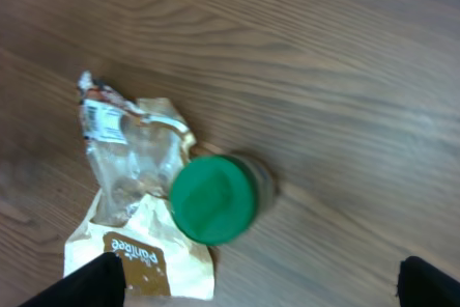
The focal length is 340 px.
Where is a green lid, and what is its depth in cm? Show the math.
Pixel: (213, 188)
Endpoints: (210, 157), (217, 244)
Size in the image = √((217 - 210)² + (244 - 157)²) = 87 px
Physical size ≈ 6.3 cm
Depth = focal length × physical size / size in the image = 340 × 6.3 / 87 = 24.6 cm
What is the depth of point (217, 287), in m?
0.326
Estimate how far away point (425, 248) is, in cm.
28.8
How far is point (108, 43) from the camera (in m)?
0.360
